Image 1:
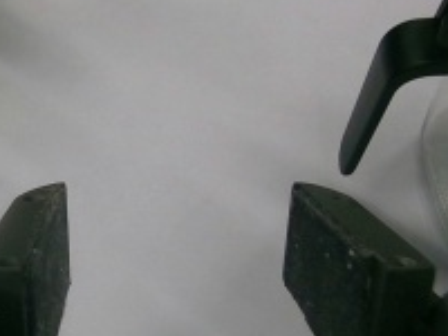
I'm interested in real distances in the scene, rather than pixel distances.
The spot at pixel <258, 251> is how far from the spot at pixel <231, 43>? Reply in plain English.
~12.3 cm
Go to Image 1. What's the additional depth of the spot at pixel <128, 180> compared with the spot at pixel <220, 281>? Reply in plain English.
Estimated 3.2 cm.
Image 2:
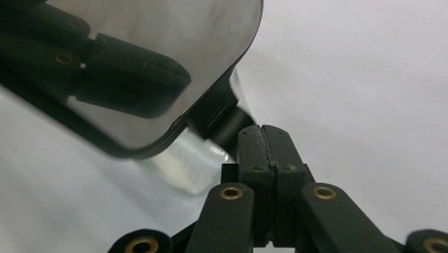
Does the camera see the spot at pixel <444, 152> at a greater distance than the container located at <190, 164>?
No
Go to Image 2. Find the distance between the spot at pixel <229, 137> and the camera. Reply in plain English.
10.3 cm, roughly.
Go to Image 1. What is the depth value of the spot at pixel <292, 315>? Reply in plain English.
The depth is 17.5 cm.
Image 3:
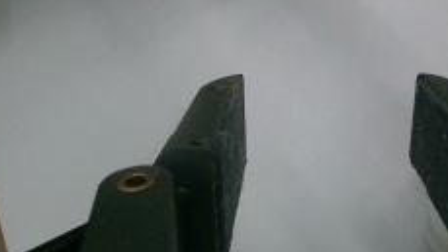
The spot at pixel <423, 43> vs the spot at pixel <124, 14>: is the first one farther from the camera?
No
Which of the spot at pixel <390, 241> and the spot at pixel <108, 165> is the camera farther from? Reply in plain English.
I'd go with the spot at pixel <108, 165>.
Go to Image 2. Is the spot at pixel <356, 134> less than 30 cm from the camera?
Yes
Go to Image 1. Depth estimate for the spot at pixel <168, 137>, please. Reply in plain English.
Maybe 23.0 cm.
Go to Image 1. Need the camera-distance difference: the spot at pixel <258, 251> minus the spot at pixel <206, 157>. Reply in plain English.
I'd say -3.0 cm.
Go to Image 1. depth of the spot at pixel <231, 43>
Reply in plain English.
That's 26.5 cm.
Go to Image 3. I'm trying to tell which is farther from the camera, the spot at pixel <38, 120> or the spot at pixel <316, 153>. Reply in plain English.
It's the spot at pixel <38, 120>.
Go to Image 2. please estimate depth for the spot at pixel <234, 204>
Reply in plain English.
Around 6.5 cm.
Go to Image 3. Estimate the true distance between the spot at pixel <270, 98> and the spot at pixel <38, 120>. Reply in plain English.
They're about 15.5 cm apart.
